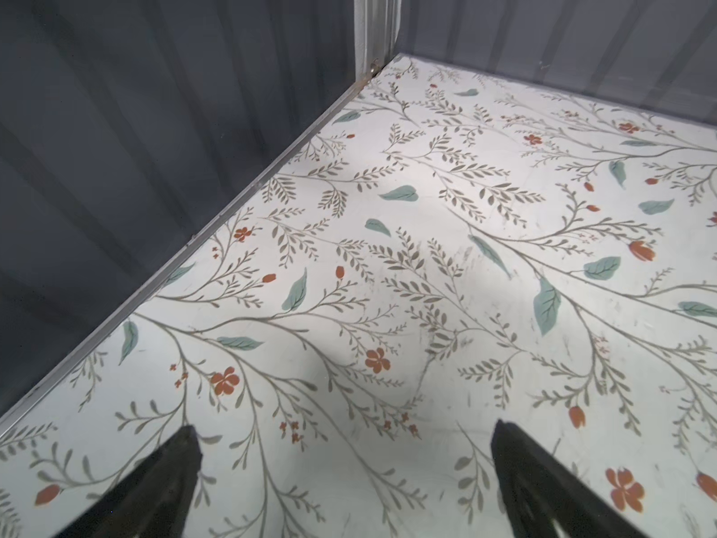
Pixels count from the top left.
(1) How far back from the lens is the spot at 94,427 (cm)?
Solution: 16.0 cm.
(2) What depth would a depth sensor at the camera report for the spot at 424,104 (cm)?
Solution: 32.4 cm.
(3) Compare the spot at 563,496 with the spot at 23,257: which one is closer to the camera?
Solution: The spot at 563,496.
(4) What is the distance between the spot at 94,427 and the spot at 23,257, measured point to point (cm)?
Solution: 10.9 cm.
